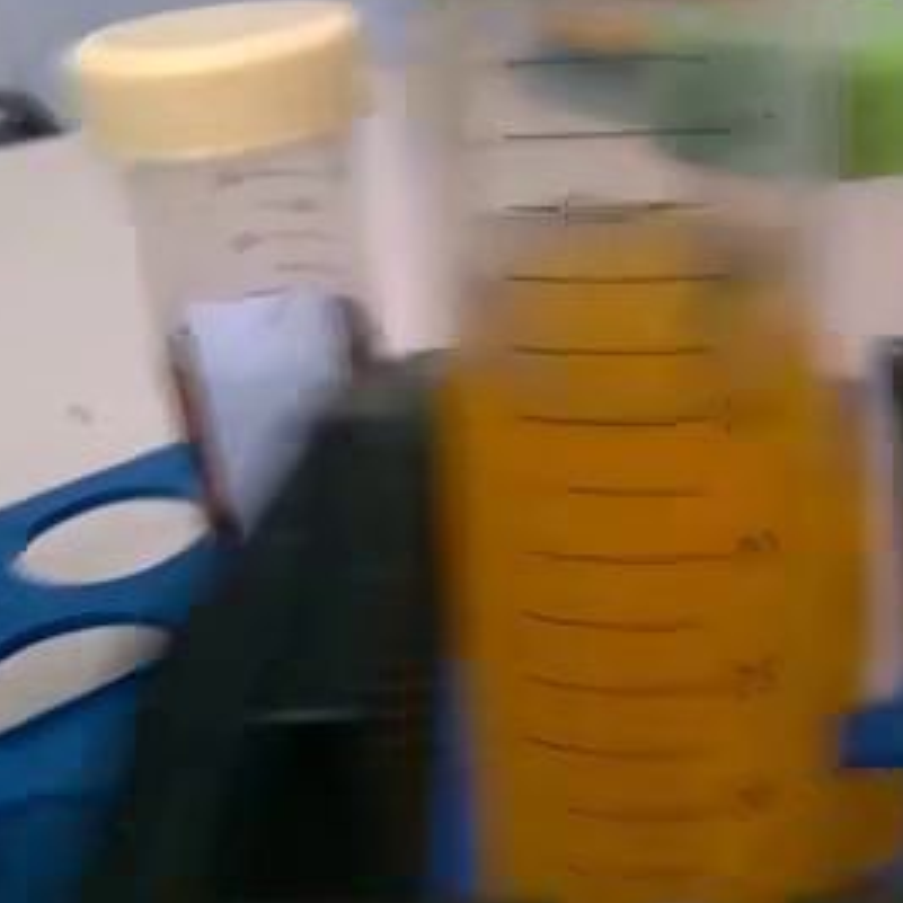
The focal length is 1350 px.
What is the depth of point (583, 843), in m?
0.109
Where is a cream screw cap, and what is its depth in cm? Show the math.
Location: (218, 82)
Opposite edges: (71, 98), (363, 66)
Apparent size = √((363 - 71)² + (98 - 66)²) = 294 px
Physical size ≈ 3.3 cm
Depth = focal length · physical size / apparent size = 1350 · 3.3 / 294 = 15.2 cm
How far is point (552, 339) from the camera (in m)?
0.095
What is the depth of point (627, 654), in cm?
10.4
